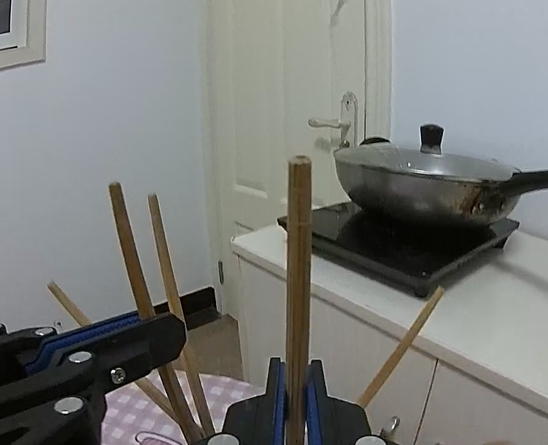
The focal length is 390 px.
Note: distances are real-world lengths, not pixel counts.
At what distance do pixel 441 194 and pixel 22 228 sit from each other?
4.837 ft

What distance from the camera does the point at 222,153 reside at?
1.588 m

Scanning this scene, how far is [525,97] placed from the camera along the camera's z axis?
624 millimetres

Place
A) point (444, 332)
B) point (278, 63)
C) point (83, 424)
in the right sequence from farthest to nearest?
point (278, 63) → point (444, 332) → point (83, 424)

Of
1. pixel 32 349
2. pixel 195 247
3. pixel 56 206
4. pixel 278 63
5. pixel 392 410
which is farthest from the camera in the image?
pixel 195 247

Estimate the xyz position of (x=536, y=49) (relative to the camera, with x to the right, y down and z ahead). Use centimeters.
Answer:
(50.0, -36.1, 57.8)

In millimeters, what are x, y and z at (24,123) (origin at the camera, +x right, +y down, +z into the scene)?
(-952, -411, 1236)

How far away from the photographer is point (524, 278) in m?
0.480

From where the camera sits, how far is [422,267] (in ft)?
1.426

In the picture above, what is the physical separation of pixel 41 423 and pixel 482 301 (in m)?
0.479

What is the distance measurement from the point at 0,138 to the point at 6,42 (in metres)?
0.404

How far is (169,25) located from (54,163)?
0.738 m

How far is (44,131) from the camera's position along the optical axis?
4.234ft

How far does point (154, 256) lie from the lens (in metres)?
1.684

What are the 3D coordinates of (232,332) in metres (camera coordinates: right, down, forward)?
(-0.196, 0.499, 1.726)

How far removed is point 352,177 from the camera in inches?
22.21

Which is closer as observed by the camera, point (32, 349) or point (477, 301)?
point (32, 349)

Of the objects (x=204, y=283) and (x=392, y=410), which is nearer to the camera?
(x=392, y=410)

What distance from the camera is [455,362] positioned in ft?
1.100

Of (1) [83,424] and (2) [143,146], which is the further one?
(2) [143,146]

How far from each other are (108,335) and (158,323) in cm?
2.1

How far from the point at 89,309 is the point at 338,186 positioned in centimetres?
118.7

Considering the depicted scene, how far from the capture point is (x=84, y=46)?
1.299 meters
